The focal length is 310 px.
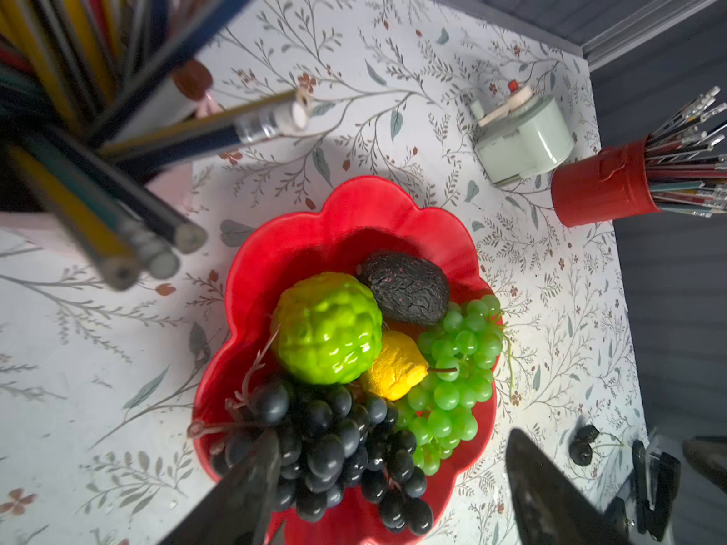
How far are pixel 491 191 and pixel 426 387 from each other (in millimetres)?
250

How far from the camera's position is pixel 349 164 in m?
0.277

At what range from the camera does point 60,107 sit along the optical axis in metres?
0.133

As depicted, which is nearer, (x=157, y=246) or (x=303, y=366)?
(x=157, y=246)

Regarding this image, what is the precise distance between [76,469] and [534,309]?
45.2 centimetres

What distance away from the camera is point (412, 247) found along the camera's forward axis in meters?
0.278

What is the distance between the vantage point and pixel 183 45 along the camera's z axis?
0.339 ft

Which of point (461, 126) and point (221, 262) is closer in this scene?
point (221, 262)

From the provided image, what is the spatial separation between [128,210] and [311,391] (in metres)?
0.138

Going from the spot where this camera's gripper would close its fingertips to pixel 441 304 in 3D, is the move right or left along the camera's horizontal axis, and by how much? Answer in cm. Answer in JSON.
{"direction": "right", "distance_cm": 5.7}

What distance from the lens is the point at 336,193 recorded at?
21.2 centimetres

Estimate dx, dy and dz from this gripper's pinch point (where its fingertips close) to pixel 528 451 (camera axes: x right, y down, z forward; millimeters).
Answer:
(36, -7, -16)

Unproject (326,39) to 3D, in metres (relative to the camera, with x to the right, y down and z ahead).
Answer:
(-0.032, -0.192, 0.274)

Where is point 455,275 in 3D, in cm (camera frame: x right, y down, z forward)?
(8.9, 0.3, 28.6)

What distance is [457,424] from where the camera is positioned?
22.4 cm

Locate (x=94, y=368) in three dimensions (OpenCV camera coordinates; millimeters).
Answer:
(-152, 51, 189)

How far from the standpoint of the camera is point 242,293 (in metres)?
0.187

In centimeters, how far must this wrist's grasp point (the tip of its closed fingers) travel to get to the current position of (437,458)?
17.5

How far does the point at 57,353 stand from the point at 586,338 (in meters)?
0.601

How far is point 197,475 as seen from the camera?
0.209m

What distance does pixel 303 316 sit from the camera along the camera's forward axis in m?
0.187

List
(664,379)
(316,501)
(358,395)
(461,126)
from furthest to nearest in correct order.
(664,379), (461,126), (358,395), (316,501)

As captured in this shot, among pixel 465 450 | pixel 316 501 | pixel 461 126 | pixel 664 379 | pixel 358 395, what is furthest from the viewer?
pixel 664 379

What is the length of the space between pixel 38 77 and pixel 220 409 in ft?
0.504

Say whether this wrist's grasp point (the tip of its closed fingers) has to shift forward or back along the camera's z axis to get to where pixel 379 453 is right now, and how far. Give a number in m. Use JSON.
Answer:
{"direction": "forward", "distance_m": 0.115}

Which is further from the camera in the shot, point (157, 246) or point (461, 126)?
point (461, 126)

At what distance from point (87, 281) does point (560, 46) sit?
0.680 metres
